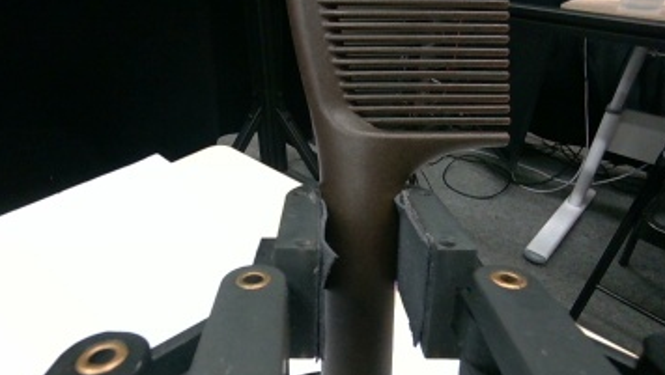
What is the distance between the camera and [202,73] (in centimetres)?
109.2

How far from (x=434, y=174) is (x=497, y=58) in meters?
1.687

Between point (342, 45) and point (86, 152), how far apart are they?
998 millimetres

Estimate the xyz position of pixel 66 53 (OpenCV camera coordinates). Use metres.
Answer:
(-0.536, -0.271, 0.805)

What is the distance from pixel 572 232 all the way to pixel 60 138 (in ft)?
5.016

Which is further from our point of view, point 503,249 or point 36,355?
point 503,249

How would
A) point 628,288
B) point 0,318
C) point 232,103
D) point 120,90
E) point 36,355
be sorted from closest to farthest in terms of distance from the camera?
point 36,355 → point 0,318 → point 120,90 → point 628,288 → point 232,103

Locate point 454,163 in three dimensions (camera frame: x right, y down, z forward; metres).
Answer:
(0.536, -0.106, 1.795)

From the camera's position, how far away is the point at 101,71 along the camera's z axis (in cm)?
87.4

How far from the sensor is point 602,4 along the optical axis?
879 millimetres

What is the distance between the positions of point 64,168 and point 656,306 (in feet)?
5.042

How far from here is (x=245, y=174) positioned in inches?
20.51

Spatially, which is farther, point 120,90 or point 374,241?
point 120,90

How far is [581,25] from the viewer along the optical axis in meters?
0.770

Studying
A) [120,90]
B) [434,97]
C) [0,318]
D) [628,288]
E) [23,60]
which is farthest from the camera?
[628,288]

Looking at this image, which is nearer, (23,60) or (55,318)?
(55,318)

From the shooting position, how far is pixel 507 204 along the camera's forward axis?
1541 mm

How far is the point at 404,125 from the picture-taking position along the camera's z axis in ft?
0.272

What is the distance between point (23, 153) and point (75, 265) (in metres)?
0.607

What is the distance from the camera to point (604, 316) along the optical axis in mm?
1092

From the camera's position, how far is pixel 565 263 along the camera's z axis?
1272 mm

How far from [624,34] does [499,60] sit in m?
0.850

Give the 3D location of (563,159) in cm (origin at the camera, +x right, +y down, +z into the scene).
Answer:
(99.2, -12.0, 175.9)
